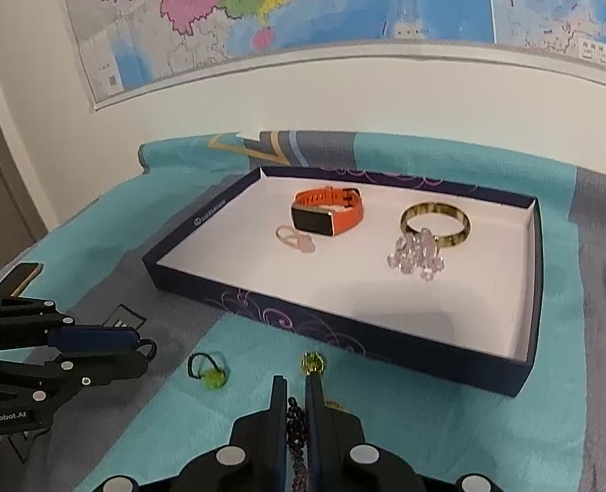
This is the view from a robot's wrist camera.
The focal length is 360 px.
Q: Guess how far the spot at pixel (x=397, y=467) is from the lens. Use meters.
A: About 0.067 m.
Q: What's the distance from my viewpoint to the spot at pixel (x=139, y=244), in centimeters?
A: Looks like 37.5 cm.
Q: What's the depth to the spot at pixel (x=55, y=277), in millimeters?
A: Its depth is about 361 mm.
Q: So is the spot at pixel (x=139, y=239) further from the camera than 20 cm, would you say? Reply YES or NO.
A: YES.
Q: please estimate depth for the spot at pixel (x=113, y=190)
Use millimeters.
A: It's roughly 564 mm from the lens.
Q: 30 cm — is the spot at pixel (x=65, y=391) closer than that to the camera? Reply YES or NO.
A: YES.
